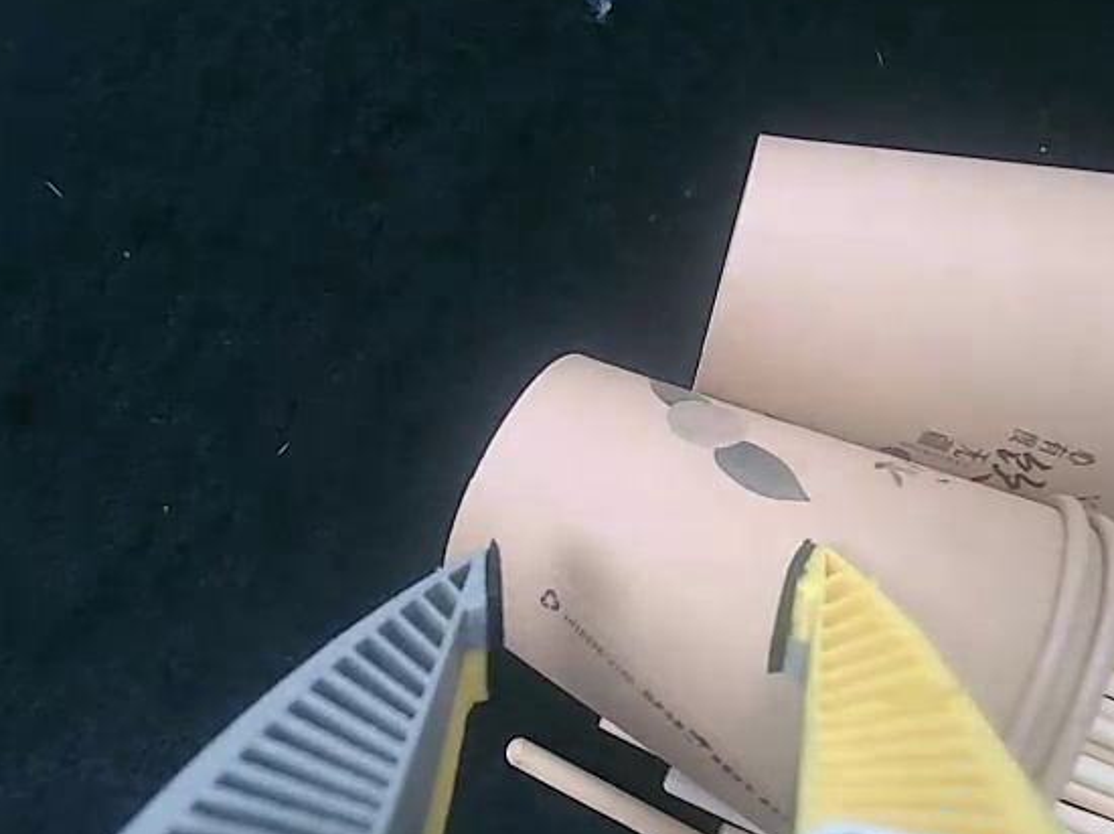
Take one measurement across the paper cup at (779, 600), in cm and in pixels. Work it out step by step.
Real size ≈ 5.9 cm
Opposite edges: (722, 798), (828, 437)
Apparent size = √((828 − 722)² + (798 − 437)²) = 376 px
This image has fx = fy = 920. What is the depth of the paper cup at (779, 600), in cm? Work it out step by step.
Distance = focal length × real size ÷ apparent size = 920 × 5.9 ÷ 376 = 14.4 cm
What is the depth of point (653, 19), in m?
0.224
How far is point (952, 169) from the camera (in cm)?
16.7
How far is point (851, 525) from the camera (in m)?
0.135
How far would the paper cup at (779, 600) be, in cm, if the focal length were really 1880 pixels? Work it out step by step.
Distance = focal length × real size ÷ apparent size = 1880 × 5.9 ÷ 376 = 29.5 cm
